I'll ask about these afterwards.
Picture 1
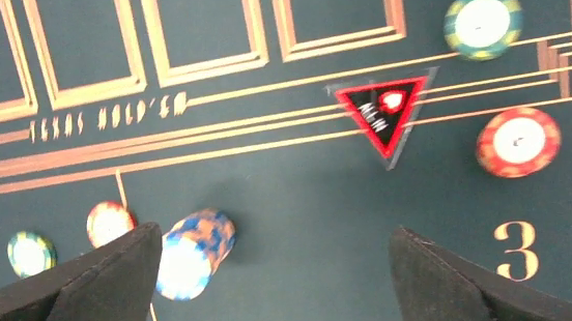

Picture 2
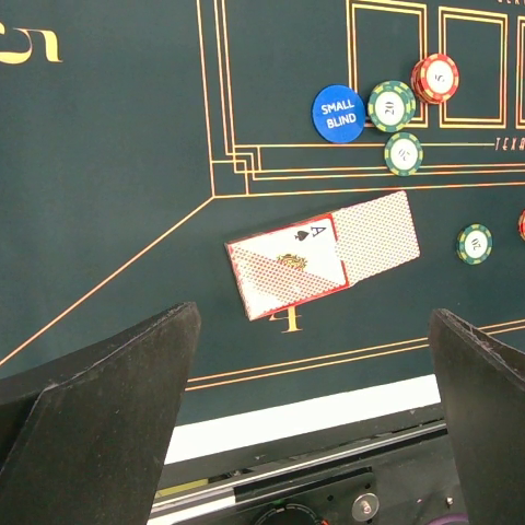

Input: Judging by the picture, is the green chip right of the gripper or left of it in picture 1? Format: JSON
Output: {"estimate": "right"}
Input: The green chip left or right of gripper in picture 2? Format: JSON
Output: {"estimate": "right"}
